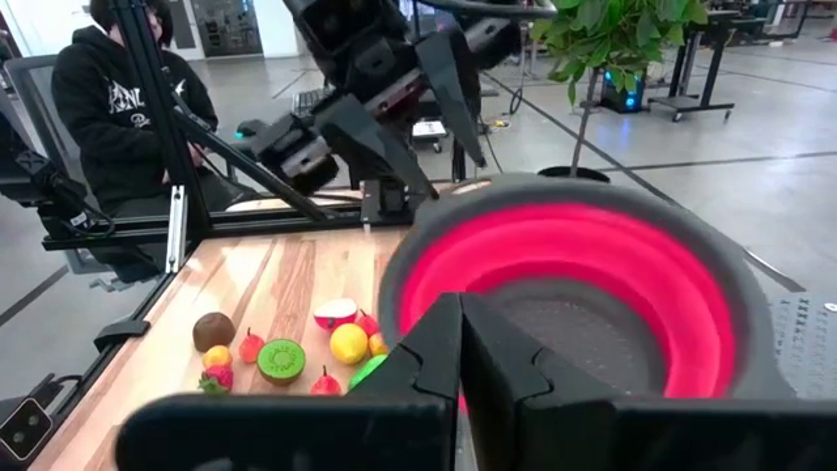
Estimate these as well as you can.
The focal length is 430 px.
From the tips of the fingers, how far forward along the approach axis is the yellow fruit at column 349, row 342?
About 312 millimetres, forward only.
State the lateral offset of the yellow fruit at column 349, row 342 with respect to the gripper tips.
It's 90 millimetres to the left.
